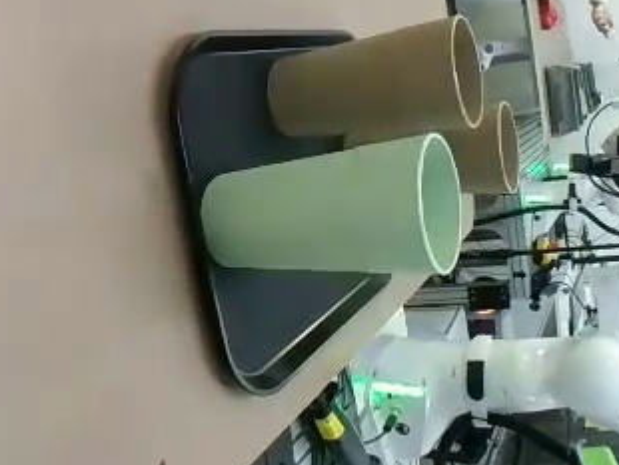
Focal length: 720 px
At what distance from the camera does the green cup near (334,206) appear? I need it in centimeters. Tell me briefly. 42.4 centimetres.
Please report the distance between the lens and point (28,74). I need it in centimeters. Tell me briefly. About 35.5 centimetres.
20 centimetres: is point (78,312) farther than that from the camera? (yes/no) yes
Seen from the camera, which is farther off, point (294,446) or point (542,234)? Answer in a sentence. Point (542,234) is the farther one.
